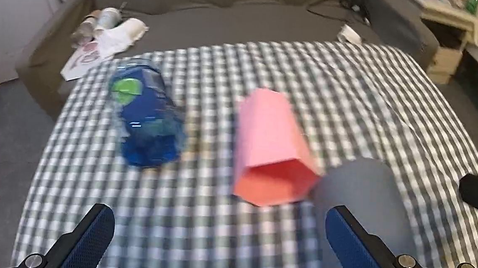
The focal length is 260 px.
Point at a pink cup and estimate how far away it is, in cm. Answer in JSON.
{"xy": [271, 147], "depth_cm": 18.9}
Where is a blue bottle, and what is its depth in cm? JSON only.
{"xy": [150, 120], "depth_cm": 21.3}
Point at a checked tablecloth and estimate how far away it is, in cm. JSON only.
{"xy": [229, 266], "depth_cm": 18.6}
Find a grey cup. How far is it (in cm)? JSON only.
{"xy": [359, 203], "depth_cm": 15.0}
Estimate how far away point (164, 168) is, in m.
0.25
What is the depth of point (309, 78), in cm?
32.7
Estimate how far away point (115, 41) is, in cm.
80.5
